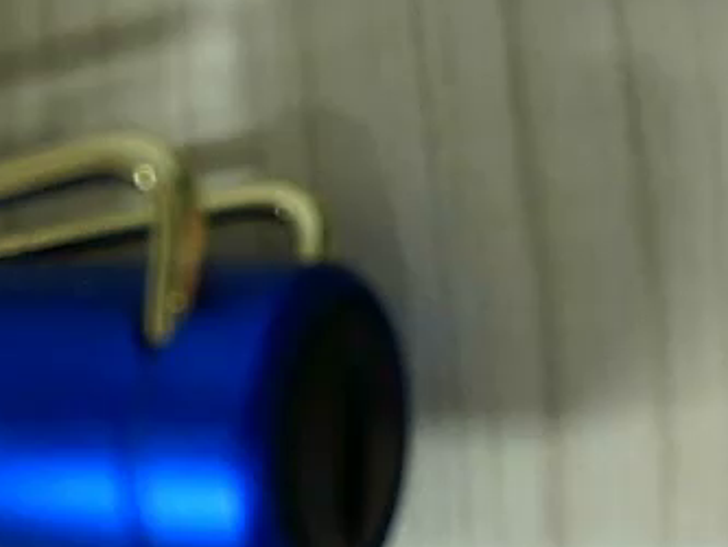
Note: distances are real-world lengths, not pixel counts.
A straight line from the spot at (x=16, y=112) to the spot at (x=309, y=18) would be 0.6in long.
Judging by eye, the spot at (x=309, y=18) is 2.3in from the camera.
The camera is separated from the spot at (x=364, y=27) by 2.3in.
Along the camera's viewing axis, the spot at (x=567, y=484) is 2.2in out.
